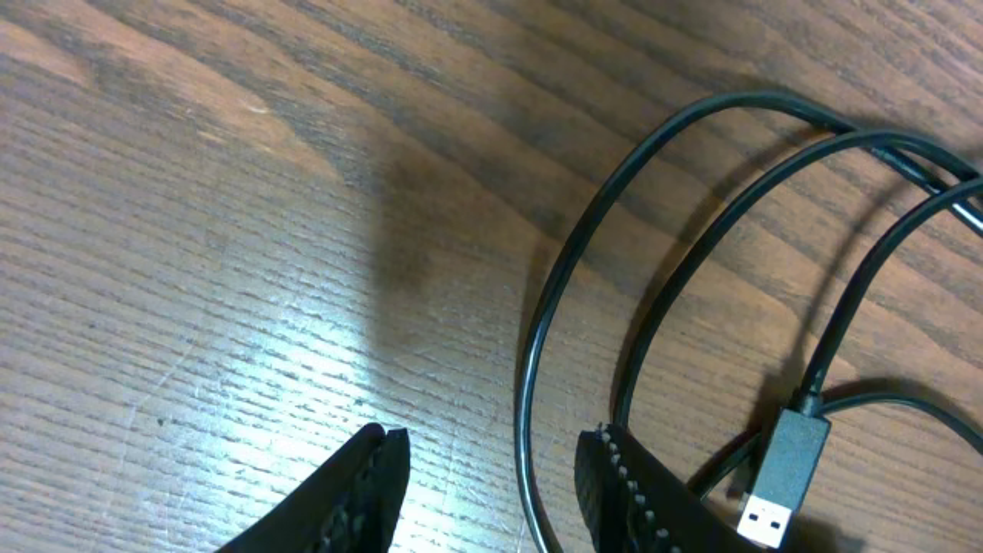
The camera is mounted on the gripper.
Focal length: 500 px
<question>Distance from the end of the fingers to the plug @ x=796, y=443, please.</question>
<answer>About 98 mm.</answer>
